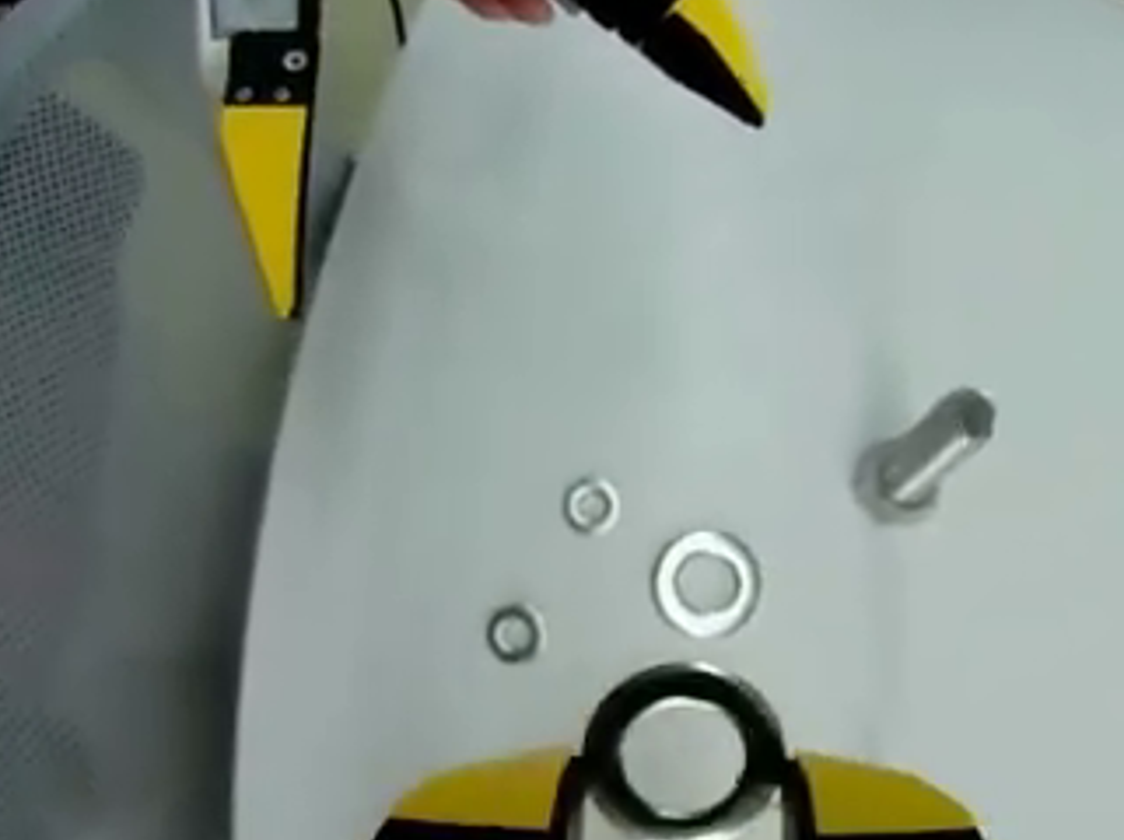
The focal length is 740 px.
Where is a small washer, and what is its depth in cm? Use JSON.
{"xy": [709, 544], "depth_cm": 25.3}
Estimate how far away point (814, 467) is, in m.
0.268
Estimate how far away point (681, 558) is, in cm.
25.1
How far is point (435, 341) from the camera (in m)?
0.277
